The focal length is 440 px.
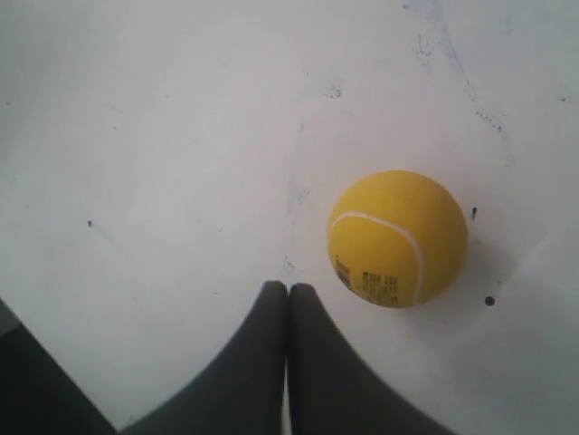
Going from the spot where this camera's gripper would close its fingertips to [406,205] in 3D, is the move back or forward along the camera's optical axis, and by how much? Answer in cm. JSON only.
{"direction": "forward", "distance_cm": 5.4}

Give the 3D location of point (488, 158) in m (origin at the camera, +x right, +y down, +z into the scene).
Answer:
(0.098, -0.020, 0.219)

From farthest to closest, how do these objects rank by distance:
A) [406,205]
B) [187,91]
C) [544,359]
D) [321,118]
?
[187,91] > [321,118] > [544,359] > [406,205]

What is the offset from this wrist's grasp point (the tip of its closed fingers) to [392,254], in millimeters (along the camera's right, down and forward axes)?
(40, -11, 50)

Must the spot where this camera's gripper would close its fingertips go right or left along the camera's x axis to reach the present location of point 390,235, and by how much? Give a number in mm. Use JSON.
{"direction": "right", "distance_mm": 40}

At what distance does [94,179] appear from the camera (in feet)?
0.917

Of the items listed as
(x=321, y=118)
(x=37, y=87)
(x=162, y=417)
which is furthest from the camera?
(x=37, y=87)

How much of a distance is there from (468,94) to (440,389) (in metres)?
0.145

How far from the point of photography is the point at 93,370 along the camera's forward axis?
268 mm

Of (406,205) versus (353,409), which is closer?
(353,409)

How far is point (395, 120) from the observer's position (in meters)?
0.233

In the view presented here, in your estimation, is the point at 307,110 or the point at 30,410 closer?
the point at 307,110

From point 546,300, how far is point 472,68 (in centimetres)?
11.7

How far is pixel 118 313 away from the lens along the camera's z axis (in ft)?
0.876

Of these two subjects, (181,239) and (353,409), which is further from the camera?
(181,239)

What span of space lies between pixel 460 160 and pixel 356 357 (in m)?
0.165

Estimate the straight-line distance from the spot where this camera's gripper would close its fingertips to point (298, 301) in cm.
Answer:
1.9

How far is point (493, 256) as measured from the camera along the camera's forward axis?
215mm

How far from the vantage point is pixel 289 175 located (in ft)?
0.806

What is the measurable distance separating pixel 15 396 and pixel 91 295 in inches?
3.30

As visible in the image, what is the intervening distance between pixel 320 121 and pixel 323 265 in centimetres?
7.8

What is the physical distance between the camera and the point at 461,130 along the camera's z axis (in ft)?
0.734

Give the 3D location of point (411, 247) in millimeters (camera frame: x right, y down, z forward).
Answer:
(46, 18, 169)

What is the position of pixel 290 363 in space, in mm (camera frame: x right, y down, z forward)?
(1, 34, 94)

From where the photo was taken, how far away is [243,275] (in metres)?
0.248

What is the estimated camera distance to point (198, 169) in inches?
10.27

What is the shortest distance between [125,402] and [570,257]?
0.813ft
